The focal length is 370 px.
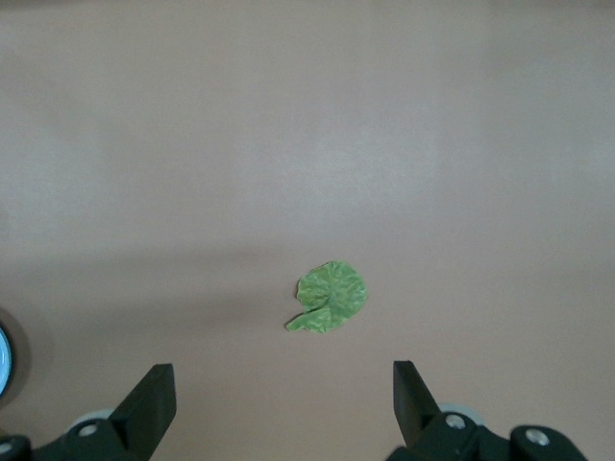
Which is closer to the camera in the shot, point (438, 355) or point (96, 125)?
point (96, 125)

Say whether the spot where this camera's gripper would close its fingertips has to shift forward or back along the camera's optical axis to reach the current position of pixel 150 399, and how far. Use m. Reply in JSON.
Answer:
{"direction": "back", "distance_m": 0.037}

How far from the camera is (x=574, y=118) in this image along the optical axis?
24.37 inches

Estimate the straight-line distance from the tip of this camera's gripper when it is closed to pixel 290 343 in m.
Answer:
0.478

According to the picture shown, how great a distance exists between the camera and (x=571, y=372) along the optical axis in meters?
0.654

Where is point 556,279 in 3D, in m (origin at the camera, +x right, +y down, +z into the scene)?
(0.429, 0.082, 0.639)

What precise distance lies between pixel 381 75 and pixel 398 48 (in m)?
0.051

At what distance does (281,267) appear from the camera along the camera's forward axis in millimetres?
613

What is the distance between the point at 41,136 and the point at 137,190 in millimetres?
168

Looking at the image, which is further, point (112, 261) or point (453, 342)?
point (453, 342)

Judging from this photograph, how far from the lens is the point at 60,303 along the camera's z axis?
1.964ft

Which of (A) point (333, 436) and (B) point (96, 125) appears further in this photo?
(A) point (333, 436)

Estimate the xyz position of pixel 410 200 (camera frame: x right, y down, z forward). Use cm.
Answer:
(16.7, -5.3, 61.5)

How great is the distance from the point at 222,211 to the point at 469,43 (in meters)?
0.486

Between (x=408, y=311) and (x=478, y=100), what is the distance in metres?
0.369

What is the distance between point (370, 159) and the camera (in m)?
0.607

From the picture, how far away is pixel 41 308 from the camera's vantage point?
59.8cm

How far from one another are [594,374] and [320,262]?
53.1cm

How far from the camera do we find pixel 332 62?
59.2cm

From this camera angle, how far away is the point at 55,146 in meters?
0.580

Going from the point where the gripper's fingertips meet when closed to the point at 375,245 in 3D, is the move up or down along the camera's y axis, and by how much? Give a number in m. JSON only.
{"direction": "up", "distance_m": 0.038}

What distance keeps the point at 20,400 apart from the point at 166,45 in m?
0.623

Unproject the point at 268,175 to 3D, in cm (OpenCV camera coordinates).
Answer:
(-6.6, -9.2, 60.0)

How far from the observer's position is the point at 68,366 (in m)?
0.606

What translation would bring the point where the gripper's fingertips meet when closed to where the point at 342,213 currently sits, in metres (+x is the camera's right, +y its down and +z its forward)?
(0.065, -0.090, 0.447)
